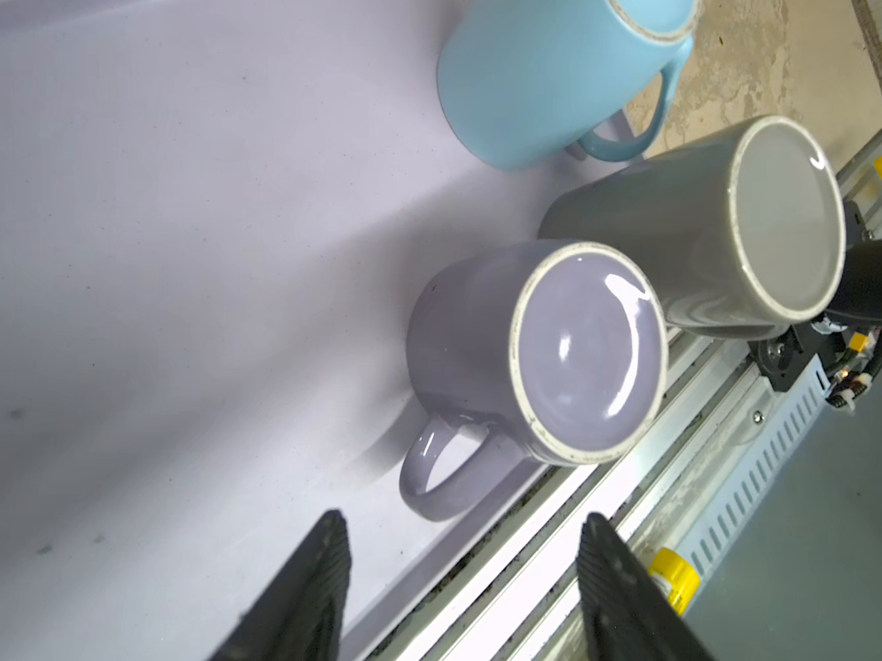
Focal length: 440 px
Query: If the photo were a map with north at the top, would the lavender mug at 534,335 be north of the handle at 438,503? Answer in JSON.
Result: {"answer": "yes"}
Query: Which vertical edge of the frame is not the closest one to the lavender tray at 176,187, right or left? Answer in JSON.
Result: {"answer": "right"}
